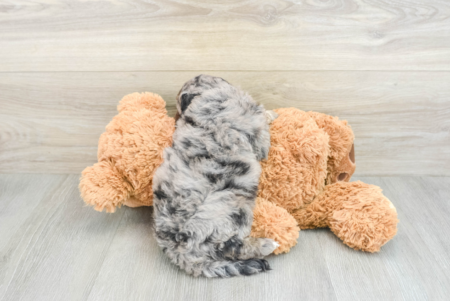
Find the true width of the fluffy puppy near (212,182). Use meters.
0.126 meters

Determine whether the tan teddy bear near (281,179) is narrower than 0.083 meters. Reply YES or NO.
NO

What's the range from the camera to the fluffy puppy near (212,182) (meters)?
0.526 meters

